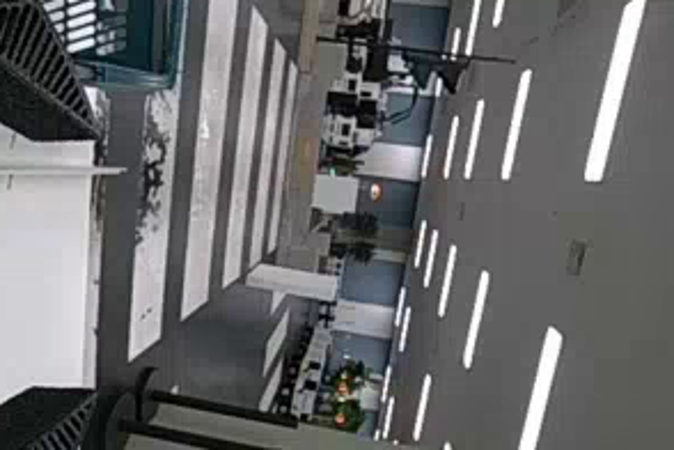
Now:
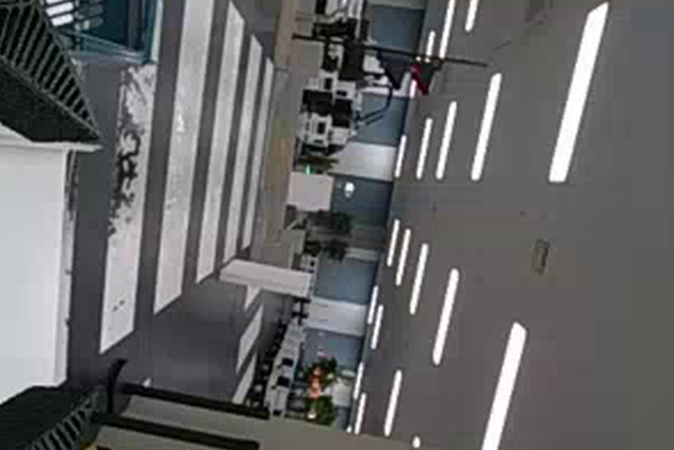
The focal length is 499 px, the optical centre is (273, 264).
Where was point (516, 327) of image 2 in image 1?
[552, 331]
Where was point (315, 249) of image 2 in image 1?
[341, 251]
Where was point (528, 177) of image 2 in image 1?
[562, 176]
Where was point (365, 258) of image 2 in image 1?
[392, 259]
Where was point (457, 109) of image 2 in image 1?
[485, 107]
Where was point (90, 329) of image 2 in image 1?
[118, 338]
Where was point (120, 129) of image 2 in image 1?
[145, 138]
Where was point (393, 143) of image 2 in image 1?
[419, 143]
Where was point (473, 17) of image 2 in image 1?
[500, 13]
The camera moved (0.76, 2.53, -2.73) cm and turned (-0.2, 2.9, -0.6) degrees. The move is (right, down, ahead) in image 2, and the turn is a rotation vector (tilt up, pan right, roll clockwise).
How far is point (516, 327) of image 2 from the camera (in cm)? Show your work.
Same point in image 1: (552, 331)
Lens distortion: small
With the camera's turn undone = (552, 331) rotated by (0.2, -2.9, 0.6) degrees = (519, 330)
Shift in x = 519 − 516 = 3 px, too small to triangulate
Estimated depth ≈ 403.3 cm
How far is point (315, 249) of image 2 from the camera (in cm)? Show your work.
Same point in image 1: (341, 251)
Lens distortion: small
With the camera's turn undone = (341, 251) rotated by (0.2, -2.9, 0.6) degrees = (316, 250)
Shift in x = 316 − 315 = 1 px, too small to triangulate
Estimated depth ≈ 1422.7 cm
